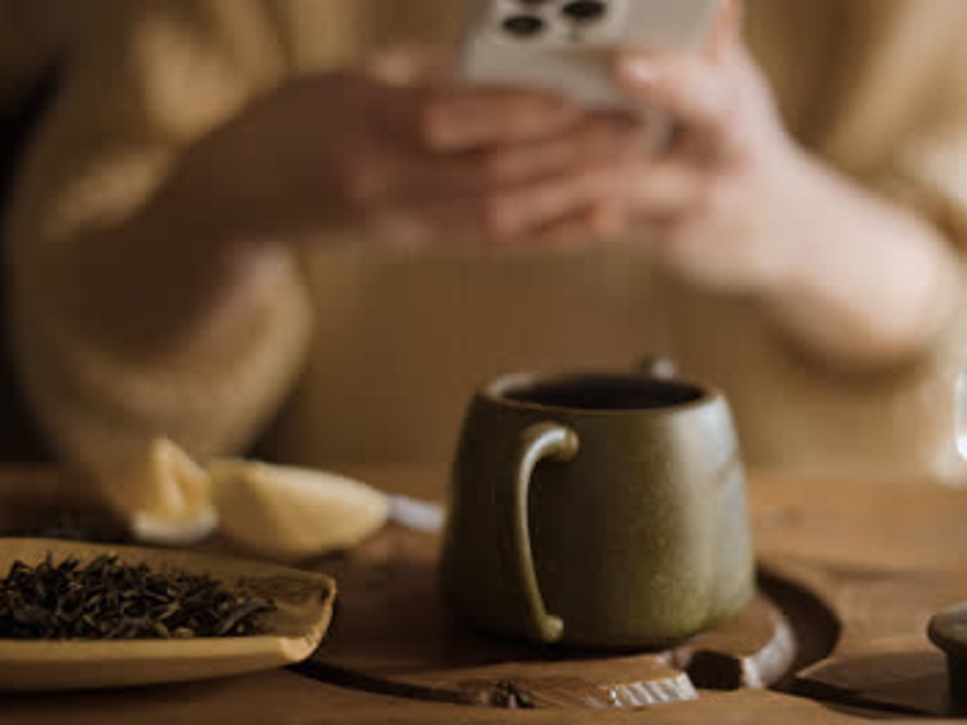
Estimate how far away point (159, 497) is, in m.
0.702
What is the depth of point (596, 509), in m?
0.535
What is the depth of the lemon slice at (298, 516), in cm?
67.6
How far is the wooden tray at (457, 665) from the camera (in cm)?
54.7
